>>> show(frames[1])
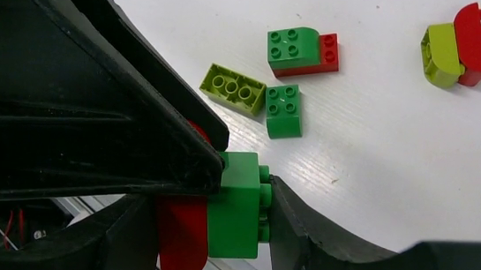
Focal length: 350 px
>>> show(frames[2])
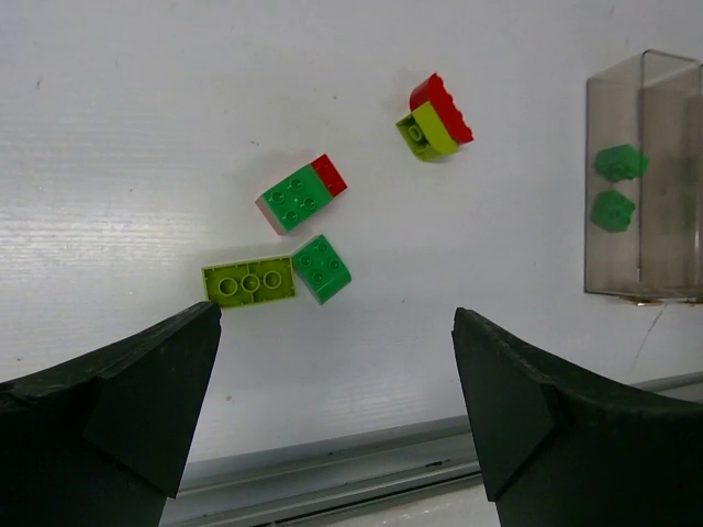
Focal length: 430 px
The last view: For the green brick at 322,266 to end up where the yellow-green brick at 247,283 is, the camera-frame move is 2.1 inches to the left, 0.5 inches down and 0.4 inches back.
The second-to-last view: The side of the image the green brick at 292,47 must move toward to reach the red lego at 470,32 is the right.
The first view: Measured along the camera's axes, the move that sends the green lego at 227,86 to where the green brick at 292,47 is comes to 2.4 inches to the right, 1.3 inches up and 1.2 inches back.
